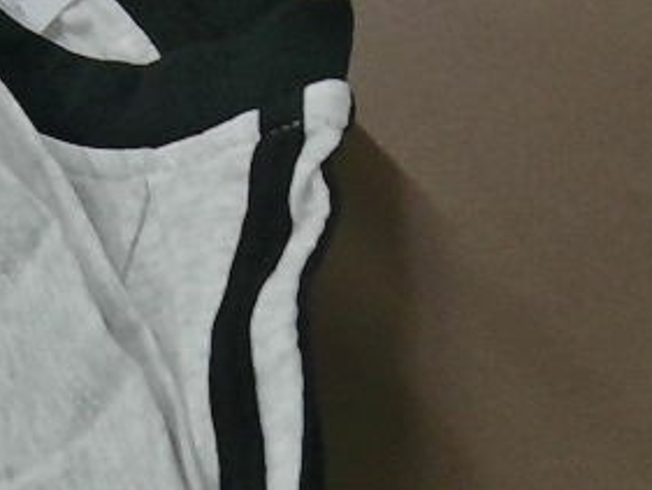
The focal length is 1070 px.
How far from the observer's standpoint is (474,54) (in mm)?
239

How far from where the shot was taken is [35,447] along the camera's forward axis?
0.696 feet

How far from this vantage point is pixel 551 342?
0.23 meters

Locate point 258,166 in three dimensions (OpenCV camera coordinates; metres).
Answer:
(-0.014, -0.016, 0.220)

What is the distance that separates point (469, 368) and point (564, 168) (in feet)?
0.15

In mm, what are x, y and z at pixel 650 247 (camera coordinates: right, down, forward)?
(65, 1, 229)

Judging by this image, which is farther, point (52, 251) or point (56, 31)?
point (56, 31)

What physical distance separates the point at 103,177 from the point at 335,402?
70 millimetres

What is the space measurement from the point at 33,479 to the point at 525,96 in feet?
0.43

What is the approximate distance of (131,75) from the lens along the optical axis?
23.8cm

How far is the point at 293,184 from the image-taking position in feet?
0.68

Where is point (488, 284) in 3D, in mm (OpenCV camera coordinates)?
(34, 8, 231)

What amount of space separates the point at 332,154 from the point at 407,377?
55mm

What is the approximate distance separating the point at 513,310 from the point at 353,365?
35mm

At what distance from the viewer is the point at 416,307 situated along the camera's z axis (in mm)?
232

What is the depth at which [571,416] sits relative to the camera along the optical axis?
0.739 feet

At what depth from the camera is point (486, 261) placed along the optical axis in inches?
9.12

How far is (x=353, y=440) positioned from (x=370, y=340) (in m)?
0.02

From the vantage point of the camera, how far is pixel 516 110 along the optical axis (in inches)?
9.30
